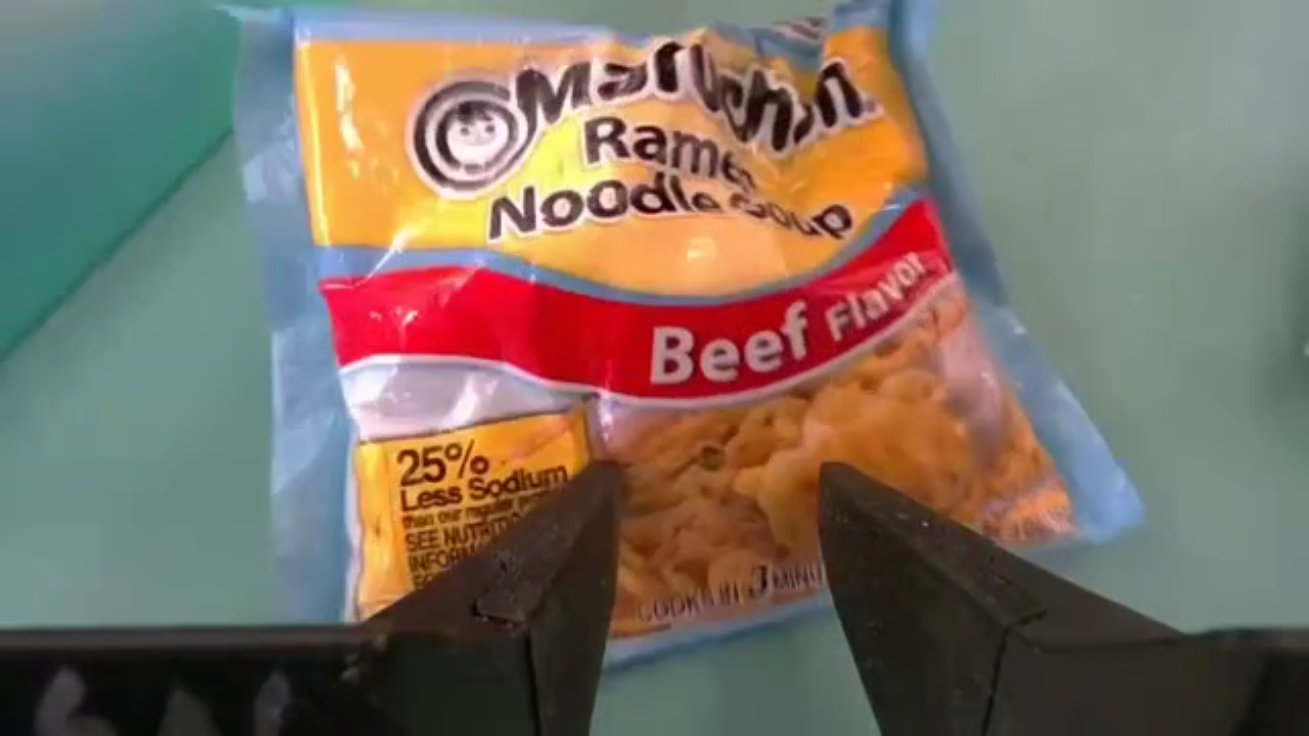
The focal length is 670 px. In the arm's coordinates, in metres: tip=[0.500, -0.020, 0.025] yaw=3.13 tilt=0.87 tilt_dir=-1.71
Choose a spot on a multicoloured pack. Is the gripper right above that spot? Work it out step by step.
Multicoloured pack: at (628, 252)
Going straight down, the gripper lands at: (719, 493)
Error right in the picture ~ -0.018 m
Error up in the picture ~ 0.032 m
Picture right, in the arm's axes = (cos(yaw), sin(yaw)) = (cos(3.13), sin(3.13)) = (-1.000, 0.012)
Picture up, in the arm's axes = (-sin(yaw), cos(yaw)) = (-0.012, -1.000)
Move = error right * picture right + error up * picture up = -0.018 * (-1.000, 0.012) + 0.032 * (-0.012, -1.000) = (0.018, -0.032) m
New position = tip + move = (0.500, -0.020) + (0.018, -0.032) = (0.518, -0.052) m
Length of the move = sqrt(0.018**2 + (-0.032)**2) = 0.037 m
Lined up (within 0.02 m)? 0.037 >= 0.02, so no
